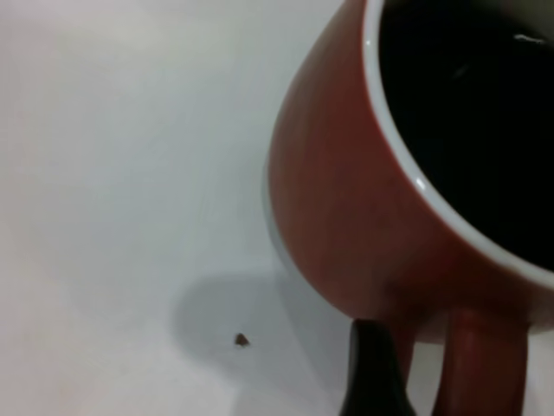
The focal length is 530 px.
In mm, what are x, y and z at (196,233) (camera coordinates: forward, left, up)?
(178, 26, -7)

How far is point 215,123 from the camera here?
0.189 meters

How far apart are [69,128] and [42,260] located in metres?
0.045

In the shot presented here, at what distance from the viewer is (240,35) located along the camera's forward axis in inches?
7.89

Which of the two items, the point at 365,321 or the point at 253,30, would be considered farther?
the point at 253,30

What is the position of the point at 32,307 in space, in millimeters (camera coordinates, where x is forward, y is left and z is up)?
(165, 74, -29)

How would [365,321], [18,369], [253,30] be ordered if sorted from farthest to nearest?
[253,30]
[18,369]
[365,321]

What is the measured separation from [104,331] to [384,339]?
0.093 meters

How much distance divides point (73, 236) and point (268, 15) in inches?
4.34

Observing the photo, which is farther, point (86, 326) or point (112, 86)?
point (112, 86)

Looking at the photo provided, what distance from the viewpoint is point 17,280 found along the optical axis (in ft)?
0.546

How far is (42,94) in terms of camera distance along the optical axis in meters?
0.182

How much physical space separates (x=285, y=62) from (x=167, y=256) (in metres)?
0.086

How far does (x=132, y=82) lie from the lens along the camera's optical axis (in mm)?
188

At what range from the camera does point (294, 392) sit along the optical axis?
0.553 feet

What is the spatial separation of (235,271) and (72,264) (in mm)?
52

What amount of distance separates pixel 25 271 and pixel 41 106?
2.22 inches

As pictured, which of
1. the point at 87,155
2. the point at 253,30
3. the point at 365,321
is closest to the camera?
the point at 365,321

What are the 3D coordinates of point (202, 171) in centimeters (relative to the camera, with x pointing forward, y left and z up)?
(18.4, 2.5, 1.4)

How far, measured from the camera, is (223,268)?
0.175 metres

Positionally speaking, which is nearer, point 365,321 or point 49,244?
point 365,321

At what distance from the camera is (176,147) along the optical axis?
7.28 inches

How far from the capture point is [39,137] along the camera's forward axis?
17.8 cm
